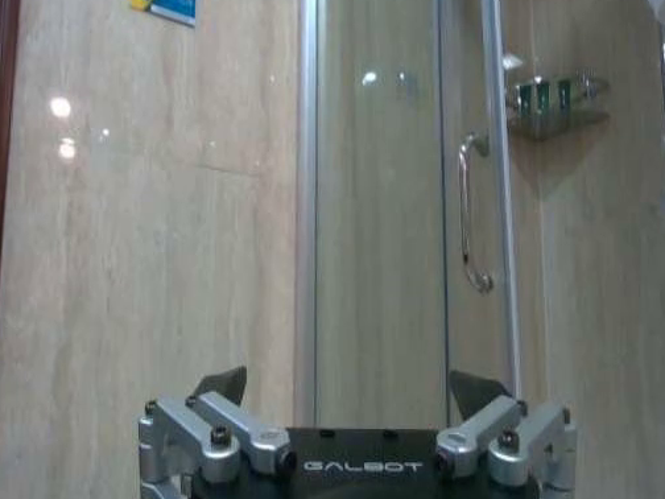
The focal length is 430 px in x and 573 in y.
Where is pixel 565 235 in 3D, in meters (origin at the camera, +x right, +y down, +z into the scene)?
(0.685, -0.032, 1.271)

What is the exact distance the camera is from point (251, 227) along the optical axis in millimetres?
856

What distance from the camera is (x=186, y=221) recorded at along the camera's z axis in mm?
793

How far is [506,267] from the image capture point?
0.542m

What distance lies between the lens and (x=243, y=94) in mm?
868

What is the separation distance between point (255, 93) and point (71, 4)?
33.5cm

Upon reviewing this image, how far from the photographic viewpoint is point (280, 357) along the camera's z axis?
2.844 feet

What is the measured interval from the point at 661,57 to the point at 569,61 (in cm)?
24.6

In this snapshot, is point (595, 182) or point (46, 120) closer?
point (46, 120)

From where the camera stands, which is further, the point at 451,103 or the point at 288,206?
the point at 288,206

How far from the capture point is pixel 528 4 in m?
1.420

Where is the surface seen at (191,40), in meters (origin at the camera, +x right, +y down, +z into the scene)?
(-0.271, -0.304, 0.823)

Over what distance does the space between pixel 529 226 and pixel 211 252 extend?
3.177ft

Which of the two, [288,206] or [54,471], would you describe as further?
[288,206]

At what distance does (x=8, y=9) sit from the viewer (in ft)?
2.153

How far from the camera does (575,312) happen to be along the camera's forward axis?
1.226 m

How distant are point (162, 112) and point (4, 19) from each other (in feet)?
0.813

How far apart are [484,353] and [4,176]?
0.716 m

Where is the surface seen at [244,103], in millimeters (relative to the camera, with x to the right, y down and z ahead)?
(-177, -223, 867)

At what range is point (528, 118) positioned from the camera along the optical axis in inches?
50.46

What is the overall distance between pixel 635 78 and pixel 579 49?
0.595 feet

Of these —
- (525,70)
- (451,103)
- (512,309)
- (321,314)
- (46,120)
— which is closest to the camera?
(512,309)

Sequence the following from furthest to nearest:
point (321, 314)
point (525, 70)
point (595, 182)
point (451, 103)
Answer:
1. point (525, 70)
2. point (595, 182)
3. point (321, 314)
4. point (451, 103)
